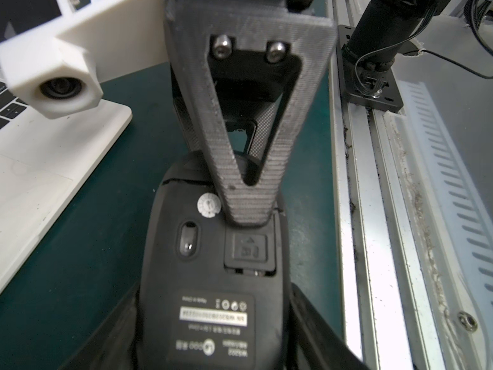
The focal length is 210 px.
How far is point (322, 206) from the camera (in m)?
0.179
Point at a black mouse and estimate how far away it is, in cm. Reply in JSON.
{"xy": [209, 285], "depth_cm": 7.4}
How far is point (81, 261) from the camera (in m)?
0.136
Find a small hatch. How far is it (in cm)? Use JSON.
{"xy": [249, 249], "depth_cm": 7.9}
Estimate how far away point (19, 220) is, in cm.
14.2
